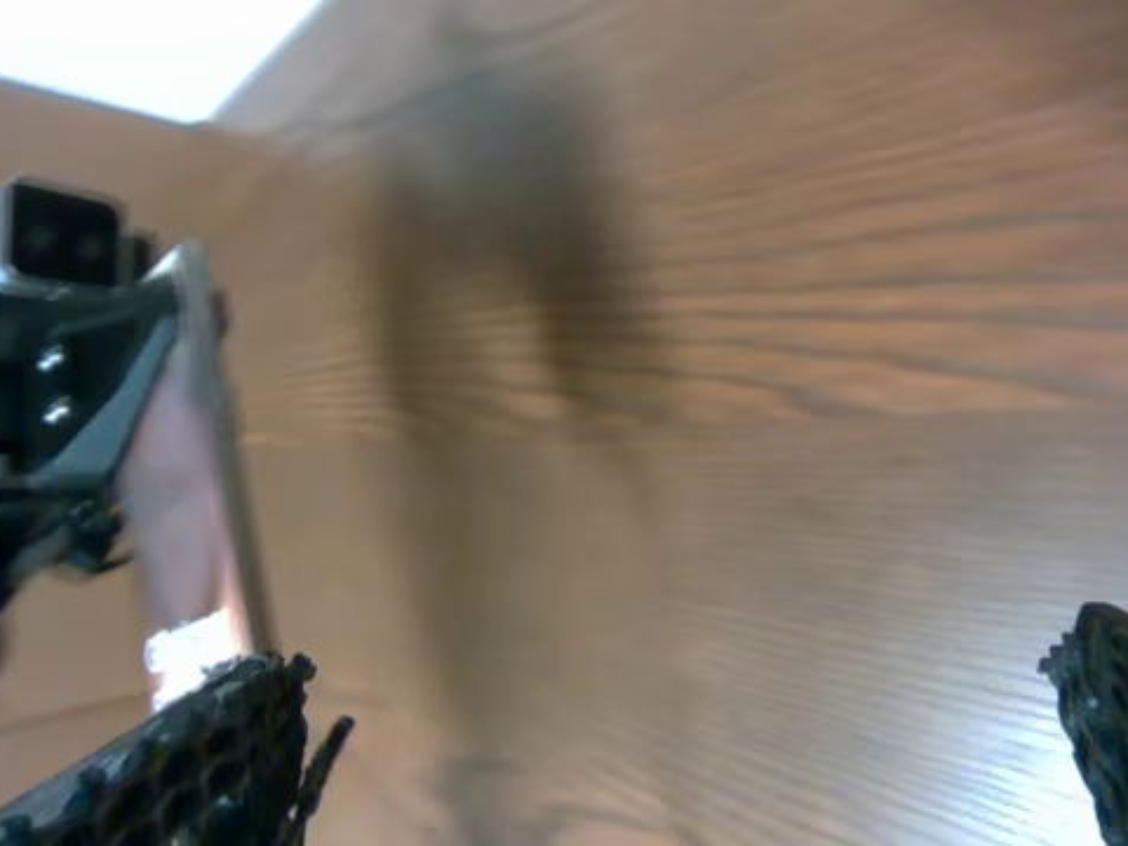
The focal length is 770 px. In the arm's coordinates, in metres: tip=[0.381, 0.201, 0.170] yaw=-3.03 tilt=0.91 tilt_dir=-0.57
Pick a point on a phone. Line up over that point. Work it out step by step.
Phone: at (182, 485)
Spot straight below the gripper: (1083, 581)
Offset right in the picture ≈ -0.220 m
Offset up in the picture ≈ 0.026 m
Picture right, in the arm's axes = (cos(yaw), sin(yaw)) = (cos(-3.03), sin(-3.03)) = (-0.994, -0.111)
Picture up, in the arm's axes = (-sin(yaw), cos(yaw)) = (0.111, -0.994)
Move = offset right × picture right + offset up × picture up = -0.220 × (-0.994, -0.111) + 0.026 × (0.111, -0.994) = (0.222, -0.001) m
Target = tip + move = (0.381, 0.201) + (0.222, -0.001) = (0.603, 0.200) m
Length of the move = √(0.222² + (-0.001)²) = 0.222 m
Lined up before the move (within 0.02 m)? 0.222 ≥ 0.02, so no
